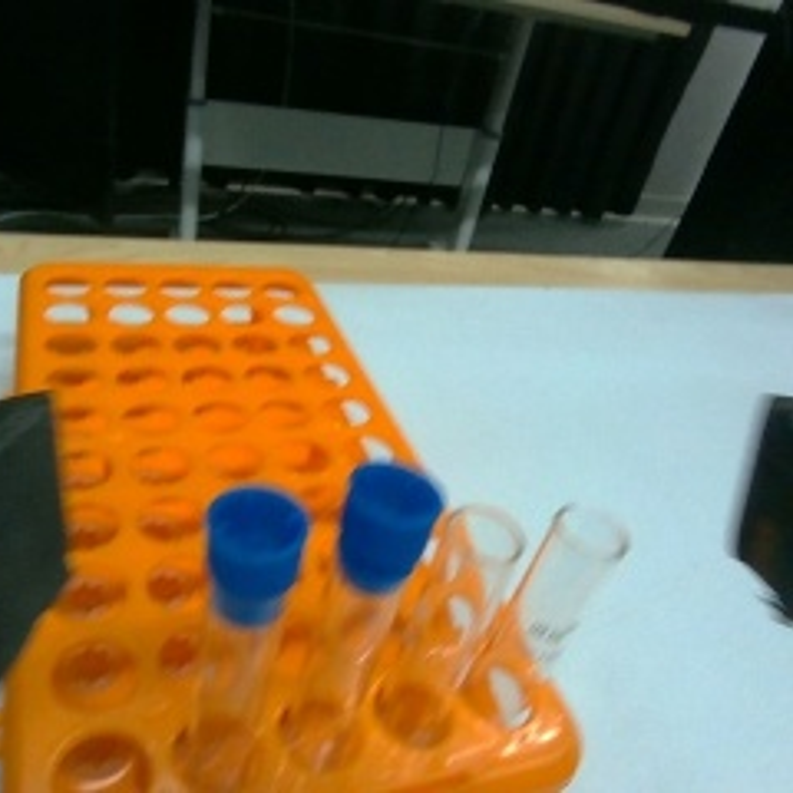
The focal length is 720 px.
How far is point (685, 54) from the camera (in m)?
2.356
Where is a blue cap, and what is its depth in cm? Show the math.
Location: (394, 503)
Edge pixels: (364, 590), (405, 468)
Apparent size = √((405 - 364)² + (590 - 468)²) = 129 px
Real size ≈ 2.2 cm
Depth = focal length × real size / apparent size = 720 × 2.2 / 129 = 12.3 cm
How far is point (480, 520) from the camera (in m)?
0.142
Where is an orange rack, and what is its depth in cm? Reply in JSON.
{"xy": [189, 358], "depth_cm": 26.5}
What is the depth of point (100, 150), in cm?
156.6
